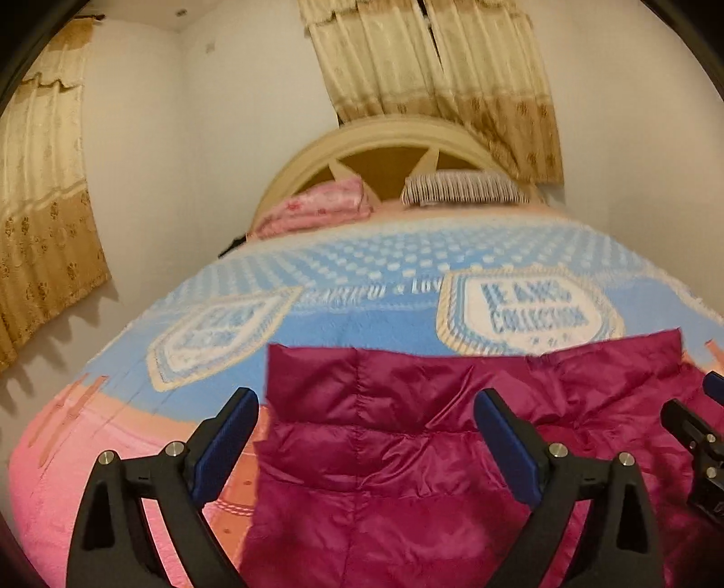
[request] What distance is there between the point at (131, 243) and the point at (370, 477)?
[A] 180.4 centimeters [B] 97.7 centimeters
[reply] A
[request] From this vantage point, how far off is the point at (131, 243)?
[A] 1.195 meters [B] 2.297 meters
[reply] A
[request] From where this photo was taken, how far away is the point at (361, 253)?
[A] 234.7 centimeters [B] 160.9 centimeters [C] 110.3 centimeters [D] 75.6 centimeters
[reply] D
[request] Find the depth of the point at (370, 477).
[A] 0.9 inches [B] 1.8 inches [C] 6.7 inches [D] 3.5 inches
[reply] C
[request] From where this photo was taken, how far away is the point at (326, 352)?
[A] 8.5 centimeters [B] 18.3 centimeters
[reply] B
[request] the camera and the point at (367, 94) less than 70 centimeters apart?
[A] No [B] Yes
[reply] A
